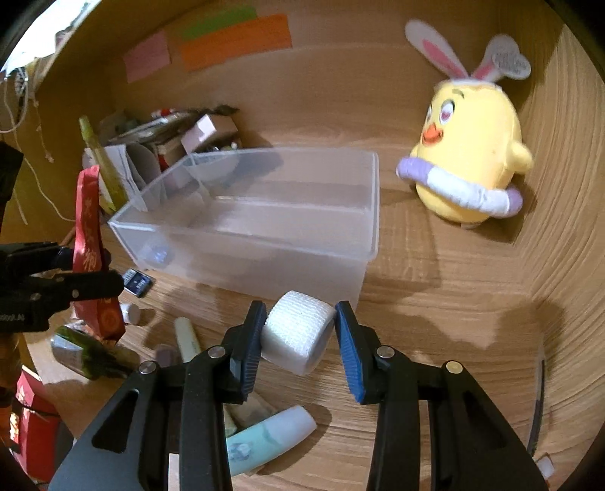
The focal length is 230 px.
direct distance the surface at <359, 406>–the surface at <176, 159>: 427 millimeters.
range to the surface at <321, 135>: 348 millimeters.
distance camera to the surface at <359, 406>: 128 millimeters.
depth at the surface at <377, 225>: 143 millimeters.
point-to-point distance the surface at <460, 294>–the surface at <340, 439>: 161 millimeters.
